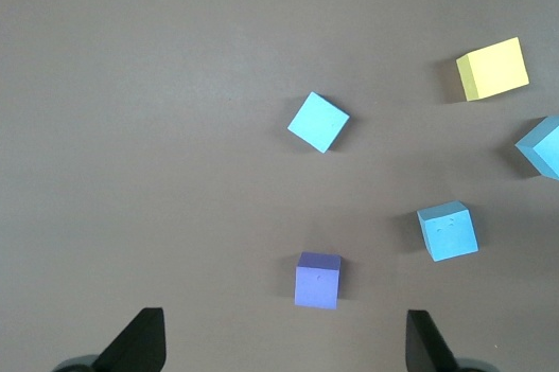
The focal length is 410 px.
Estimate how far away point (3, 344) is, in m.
0.726
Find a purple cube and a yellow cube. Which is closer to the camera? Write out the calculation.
Purple cube: pixel (316, 279), depth ≈ 58.1 cm
Yellow cube: pixel (492, 69), depth ≈ 51.2 cm
Comparison: 51.2 < 58.1
Closer to the camera: yellow cube
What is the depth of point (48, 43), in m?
0.632
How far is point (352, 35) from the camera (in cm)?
58.1
